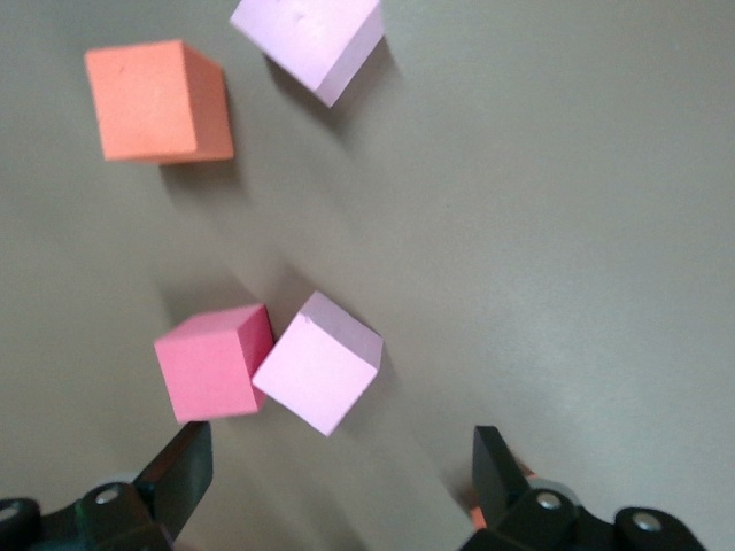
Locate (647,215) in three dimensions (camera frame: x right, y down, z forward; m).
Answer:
(0.191, -0.045, 0.306)

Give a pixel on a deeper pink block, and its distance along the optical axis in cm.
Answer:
(213, 362), 29.2 cm

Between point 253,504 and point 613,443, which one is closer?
point 613,443

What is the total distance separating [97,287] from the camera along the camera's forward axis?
0.353m

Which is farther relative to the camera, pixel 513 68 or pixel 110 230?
pixel 110 230

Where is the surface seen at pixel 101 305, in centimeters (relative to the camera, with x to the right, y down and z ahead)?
(-21.7, 2.1, 35.6)

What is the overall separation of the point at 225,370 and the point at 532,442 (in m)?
0.240

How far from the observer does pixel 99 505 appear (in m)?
0.102

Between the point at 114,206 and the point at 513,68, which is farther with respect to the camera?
the point at 114,206

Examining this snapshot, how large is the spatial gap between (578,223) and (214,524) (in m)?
0.391

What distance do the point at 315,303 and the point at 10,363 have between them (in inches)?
10.96

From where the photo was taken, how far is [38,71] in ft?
1.055

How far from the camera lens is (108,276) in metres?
0.350

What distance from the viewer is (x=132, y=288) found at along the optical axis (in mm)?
350

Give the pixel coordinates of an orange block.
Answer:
[159, 101]

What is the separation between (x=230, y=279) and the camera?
342 mm

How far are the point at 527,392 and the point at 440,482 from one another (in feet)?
0.343

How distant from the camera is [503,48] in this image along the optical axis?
29.2 centimetres

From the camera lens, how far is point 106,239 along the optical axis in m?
0.344
